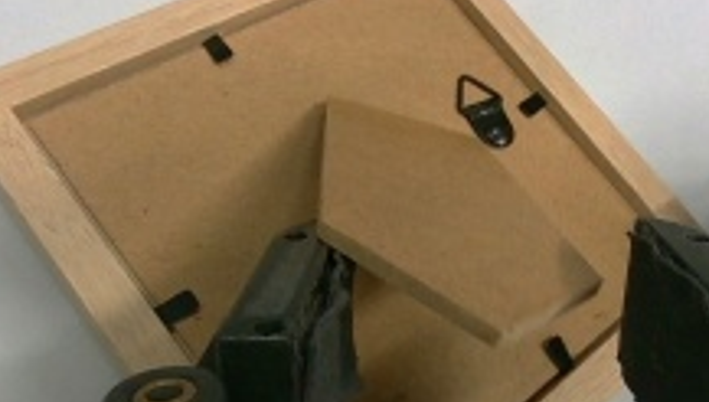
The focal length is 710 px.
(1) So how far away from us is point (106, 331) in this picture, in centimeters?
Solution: 12.1 cm.
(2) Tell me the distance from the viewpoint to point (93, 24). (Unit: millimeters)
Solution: 183 mm.
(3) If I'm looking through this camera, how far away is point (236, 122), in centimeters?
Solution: 14.7 cm.
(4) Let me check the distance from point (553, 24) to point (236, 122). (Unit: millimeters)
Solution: 116 mm.
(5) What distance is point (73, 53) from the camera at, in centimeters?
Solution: 14.3 cm.
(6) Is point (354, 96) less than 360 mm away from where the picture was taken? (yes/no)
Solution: Yes.
